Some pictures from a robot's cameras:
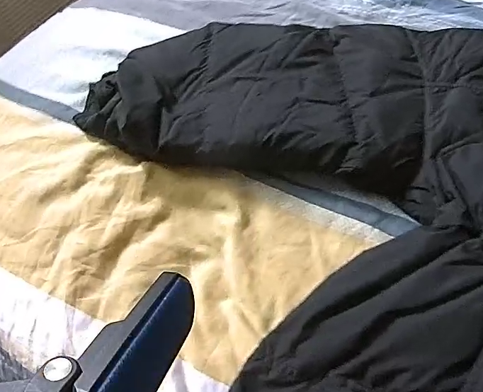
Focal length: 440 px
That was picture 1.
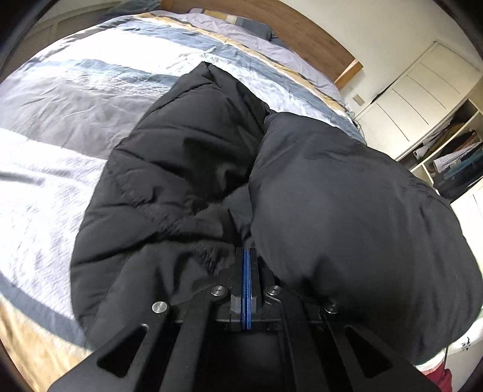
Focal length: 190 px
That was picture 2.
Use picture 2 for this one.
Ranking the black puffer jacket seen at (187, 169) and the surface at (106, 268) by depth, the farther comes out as the black puffer jacket seen at (187, 169).
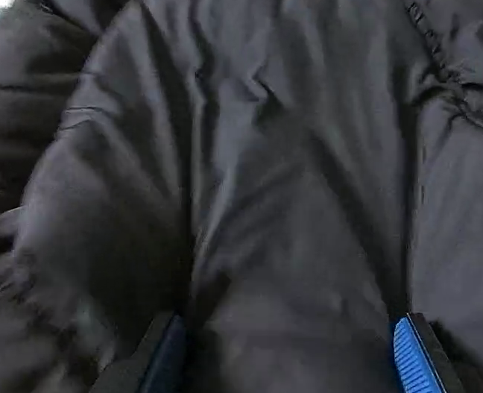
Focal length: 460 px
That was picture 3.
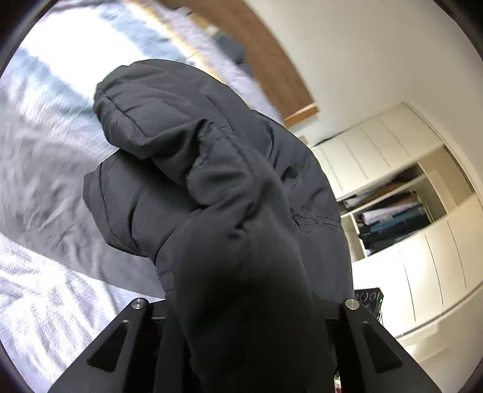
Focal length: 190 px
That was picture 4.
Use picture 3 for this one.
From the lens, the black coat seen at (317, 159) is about 14 centimetres away.
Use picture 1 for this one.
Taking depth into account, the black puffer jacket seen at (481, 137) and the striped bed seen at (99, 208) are 36 centimetres apart.
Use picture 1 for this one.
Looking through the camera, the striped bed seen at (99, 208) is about 40 centimetres away.
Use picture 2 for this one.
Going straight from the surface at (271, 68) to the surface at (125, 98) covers 81 centimetres.
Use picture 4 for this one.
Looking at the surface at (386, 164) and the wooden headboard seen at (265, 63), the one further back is the surface at (386, 164).
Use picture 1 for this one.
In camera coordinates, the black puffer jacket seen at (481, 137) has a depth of 34 centimetres.
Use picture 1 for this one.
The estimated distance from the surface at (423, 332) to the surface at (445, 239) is 8 centimetres.
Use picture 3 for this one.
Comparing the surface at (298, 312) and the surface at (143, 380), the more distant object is the surface at (298, 312).
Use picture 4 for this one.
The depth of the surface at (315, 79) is 136 centimetres.
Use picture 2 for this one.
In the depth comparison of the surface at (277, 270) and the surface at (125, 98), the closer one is the surface at (277, 270).
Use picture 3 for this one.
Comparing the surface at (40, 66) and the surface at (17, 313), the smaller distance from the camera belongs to the surface at (17, 313).
